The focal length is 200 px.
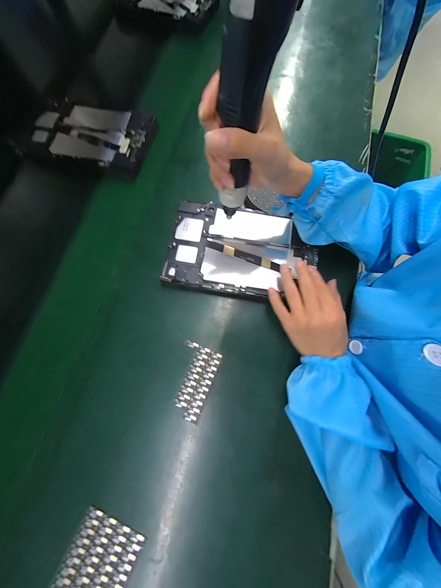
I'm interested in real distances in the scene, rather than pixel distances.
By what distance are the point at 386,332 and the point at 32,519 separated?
1.652 feet

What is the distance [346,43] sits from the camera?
454mm

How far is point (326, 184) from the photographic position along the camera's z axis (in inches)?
9.49

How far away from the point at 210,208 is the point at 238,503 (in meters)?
0.429

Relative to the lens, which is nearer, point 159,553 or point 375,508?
point 375,508

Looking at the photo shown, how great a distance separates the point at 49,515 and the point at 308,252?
51.8cm

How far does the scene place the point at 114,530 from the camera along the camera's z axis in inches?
10.86

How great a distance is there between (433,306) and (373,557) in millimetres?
242

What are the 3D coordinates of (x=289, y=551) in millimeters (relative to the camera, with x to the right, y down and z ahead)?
(90, 327, 272)

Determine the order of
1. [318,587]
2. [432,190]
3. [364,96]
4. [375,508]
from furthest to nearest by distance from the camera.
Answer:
[364,96]
[318,587]
[432,190]
[375,508]

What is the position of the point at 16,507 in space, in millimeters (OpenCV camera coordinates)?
(-272, 284, 296)

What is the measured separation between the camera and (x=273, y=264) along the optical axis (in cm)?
32.7

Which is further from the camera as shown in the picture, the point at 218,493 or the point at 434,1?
the point at 434,1

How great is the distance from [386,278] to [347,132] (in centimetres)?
35.1

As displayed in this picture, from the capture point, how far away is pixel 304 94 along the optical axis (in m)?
0.423

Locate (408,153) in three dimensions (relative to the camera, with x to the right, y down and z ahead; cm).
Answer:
(56.0, -42.0, 56.8)

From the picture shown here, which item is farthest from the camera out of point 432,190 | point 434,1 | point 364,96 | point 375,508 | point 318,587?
point 434,1

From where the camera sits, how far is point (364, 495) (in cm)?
21.3

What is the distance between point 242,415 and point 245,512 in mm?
111

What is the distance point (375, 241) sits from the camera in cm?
27.4

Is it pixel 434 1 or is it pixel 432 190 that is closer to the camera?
pixel 432 190

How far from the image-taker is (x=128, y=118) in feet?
1.332

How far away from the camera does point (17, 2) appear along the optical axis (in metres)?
0.635
